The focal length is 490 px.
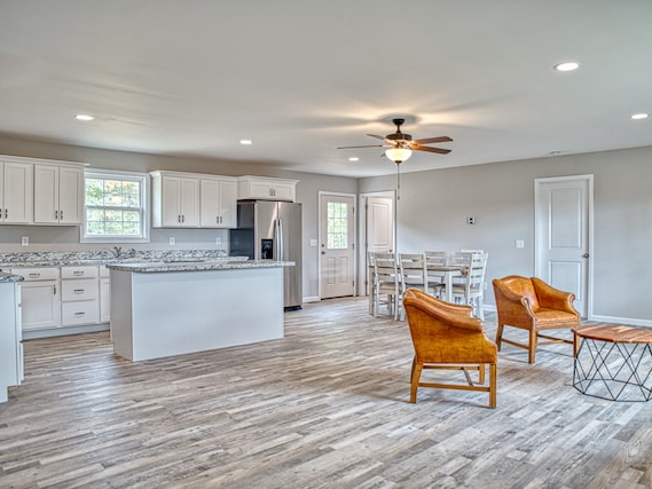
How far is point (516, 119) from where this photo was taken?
15.9 ft

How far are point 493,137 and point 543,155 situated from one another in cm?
163

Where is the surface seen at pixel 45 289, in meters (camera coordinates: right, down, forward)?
(-3.19, 0.51, 5.67)

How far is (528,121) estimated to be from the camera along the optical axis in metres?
4.95

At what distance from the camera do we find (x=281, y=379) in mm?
4046

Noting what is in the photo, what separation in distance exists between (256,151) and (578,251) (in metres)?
4.68

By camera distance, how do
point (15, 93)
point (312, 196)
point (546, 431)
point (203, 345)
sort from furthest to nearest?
point (312, 196) > point (203, 345) > point (15, 93) > point (546, 431)

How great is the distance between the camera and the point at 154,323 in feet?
15.5

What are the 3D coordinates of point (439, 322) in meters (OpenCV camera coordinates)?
(0.78, 0.54, 3.39)

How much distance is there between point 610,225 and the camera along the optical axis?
6509 millimetres

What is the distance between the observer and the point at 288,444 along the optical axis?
279 centimetres

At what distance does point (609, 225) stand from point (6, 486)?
6864 mm

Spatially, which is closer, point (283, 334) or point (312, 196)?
point (283, 334)

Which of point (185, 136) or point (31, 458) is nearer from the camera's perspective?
point (31, 458)

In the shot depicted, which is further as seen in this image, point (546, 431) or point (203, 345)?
point (203, 345)

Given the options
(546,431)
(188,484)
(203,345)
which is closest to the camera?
(188,484)

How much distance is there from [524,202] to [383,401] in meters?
4.92

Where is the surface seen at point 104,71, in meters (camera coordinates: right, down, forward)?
(-1.57, -1.23, 3.54)

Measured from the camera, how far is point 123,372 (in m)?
4.26

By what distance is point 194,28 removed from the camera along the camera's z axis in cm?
279

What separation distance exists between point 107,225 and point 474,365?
521cm

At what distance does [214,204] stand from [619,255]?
5625 millimetres

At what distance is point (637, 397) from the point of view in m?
3.52
